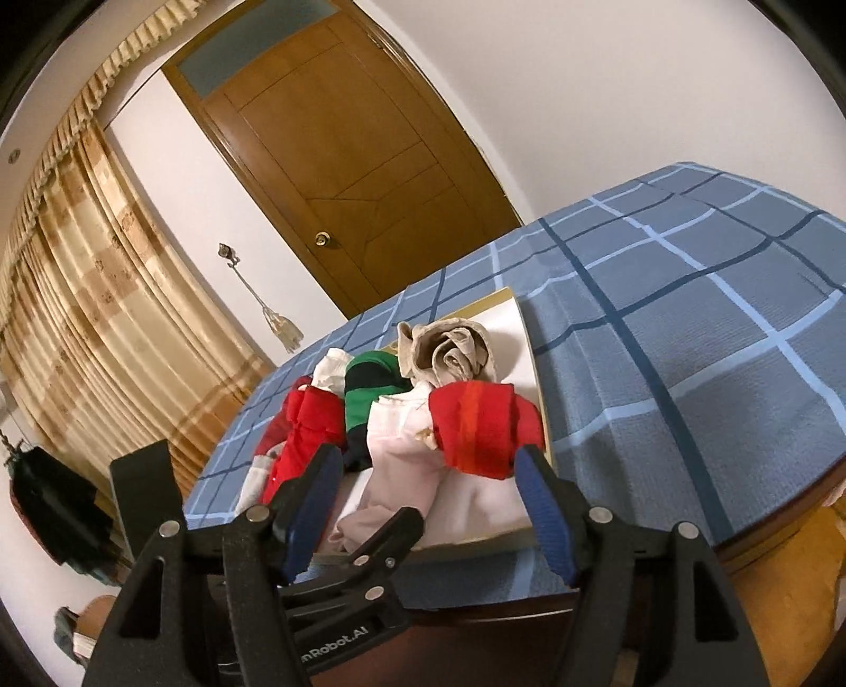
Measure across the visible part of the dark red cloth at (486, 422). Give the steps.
Actual size ≈ 6.1 cm
Endpoints: (478, 381), (498, 478)
Size in the image = √((498 − 478)² + (478 − 381)²) = 99 px
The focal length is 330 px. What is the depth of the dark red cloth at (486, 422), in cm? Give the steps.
Distance = focal length × actual size ÷ size in the image = 330 × 6.1 ÷ 99 = 20.3 cm
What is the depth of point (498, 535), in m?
0.14
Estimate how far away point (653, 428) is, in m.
0.15
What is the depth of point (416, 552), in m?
0.16
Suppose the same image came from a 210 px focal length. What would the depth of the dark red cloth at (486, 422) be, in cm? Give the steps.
Distance = focal length × actual size ÷ size in the image = 210 × 6.1 ÷ 99 = 12.9 cm
